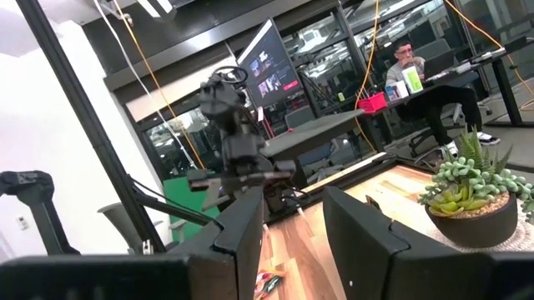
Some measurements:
How far does the potted plant sit to either side of the jaws? Tell me briefly. Should be 23.0 centimeters to the right.
What is the remaining forward travel for the fingers to reach the potted plant? Tell me briefly. About 19.0 centimeters.
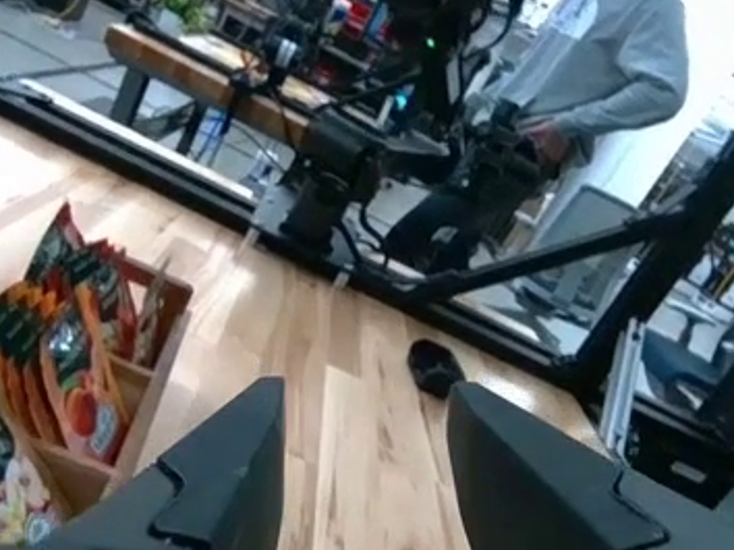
How far does the wooden tray located at 88,478 sit to either side of the jaws? Tell me briefly. Should be 10.4 centimeters to the left.
What is the remaining forward travel for the fingers to reach the wooden tray located at 88,478? Tell me briefly. About 13.2 centimeters.
